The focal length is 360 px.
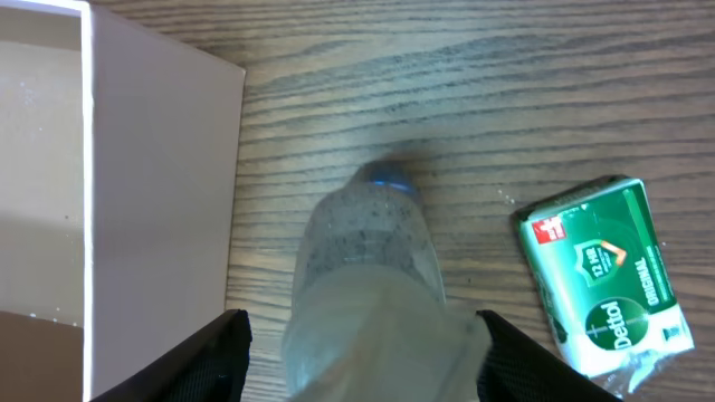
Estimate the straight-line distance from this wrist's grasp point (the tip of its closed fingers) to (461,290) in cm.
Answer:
13.0

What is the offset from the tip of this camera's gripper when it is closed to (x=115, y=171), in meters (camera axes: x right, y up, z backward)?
(-0.079, 0.044, -0.025)

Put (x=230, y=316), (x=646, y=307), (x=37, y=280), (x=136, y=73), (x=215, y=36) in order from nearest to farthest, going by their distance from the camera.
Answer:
(x=230, y=316)
(x=136, y=73)
(x=646, y=307)
(x=215, y=36)
(x=37, y=280)

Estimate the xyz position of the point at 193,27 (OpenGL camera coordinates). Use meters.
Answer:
(-0.090, 0.097, -0.202)

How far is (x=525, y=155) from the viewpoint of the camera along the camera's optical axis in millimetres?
191

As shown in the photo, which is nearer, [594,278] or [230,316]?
[230,316]

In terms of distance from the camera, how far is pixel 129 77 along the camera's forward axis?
119 millimetres

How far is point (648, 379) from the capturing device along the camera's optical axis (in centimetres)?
20.2

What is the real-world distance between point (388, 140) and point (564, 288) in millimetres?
115

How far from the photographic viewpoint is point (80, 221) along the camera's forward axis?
230 millimetres

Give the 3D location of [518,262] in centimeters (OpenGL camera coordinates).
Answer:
(9.1, -3.5, -20.1)

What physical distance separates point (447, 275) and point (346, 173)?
8.2cm

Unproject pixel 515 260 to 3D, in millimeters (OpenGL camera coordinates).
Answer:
(90, -34, -201)

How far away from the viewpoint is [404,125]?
0.644ft

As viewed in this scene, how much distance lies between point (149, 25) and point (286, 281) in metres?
0.169

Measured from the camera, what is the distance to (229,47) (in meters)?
0.201

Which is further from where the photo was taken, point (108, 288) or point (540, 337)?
point (540, 337)

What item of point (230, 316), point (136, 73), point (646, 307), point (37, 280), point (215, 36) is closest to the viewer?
point (230, 316)

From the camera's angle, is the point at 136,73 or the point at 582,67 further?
the point at 582,67

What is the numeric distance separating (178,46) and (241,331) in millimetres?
114

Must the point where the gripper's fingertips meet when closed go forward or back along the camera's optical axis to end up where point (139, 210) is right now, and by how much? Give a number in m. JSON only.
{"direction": "forward", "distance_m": 0.038}

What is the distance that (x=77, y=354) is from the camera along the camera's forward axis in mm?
221

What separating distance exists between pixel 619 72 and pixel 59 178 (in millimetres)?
326

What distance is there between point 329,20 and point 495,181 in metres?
0.124

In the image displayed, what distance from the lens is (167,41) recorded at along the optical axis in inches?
5.33

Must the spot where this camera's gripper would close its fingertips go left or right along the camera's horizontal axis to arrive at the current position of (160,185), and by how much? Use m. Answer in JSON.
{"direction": "left", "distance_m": 0.077}

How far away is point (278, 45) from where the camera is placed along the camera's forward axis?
0.650 ft
